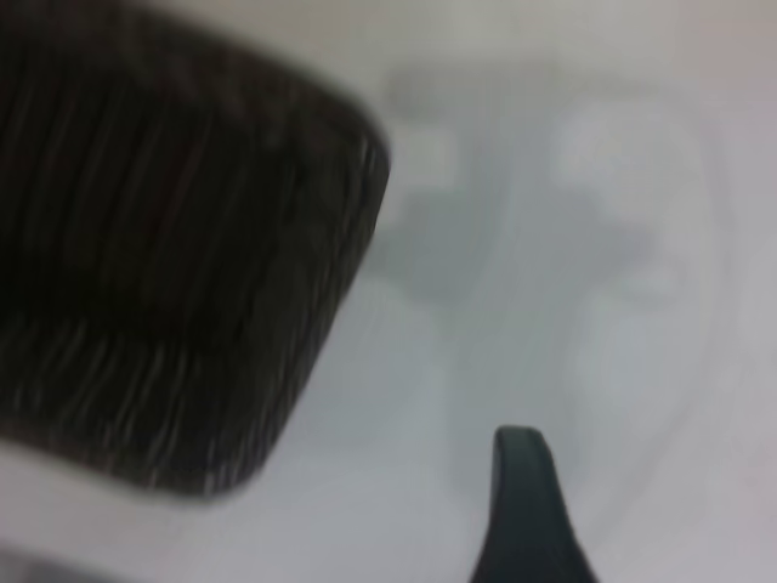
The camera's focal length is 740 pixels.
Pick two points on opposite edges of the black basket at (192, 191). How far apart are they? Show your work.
True size ≈ 19.9 cm
Opposite edges: (194, 32), (194, 493)
Apparent size = 493 - 32 = 461 px
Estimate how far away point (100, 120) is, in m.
0.370
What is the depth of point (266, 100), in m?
0.361
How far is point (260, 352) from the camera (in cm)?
32.4
